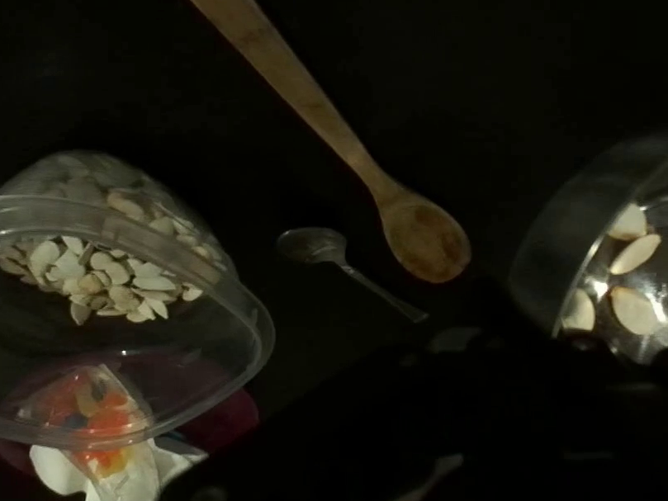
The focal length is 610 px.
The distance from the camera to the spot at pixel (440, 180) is 37.8 cm.
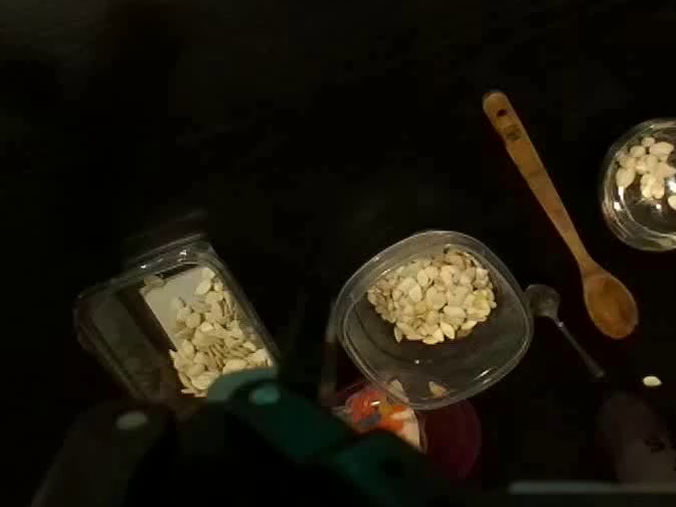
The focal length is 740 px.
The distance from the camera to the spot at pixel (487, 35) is 61.5 cm.
